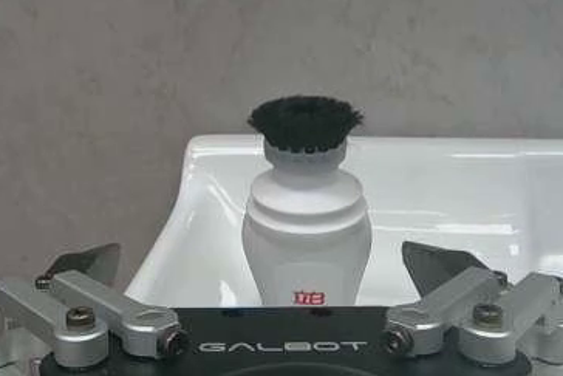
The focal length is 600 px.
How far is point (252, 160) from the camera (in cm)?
37.3
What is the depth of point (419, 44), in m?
0.354
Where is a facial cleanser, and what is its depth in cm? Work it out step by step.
Location: (305, 215)
Edge pixels: (248, 201), (365, 201)
Size in the image = 365 - 248 = 117 px
True size ≈ 3.6 cm
Distance from the camera = focal length * true size / size in the image = 600 * 3.6 / 117 = 18.5 cm
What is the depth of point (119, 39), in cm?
38.3
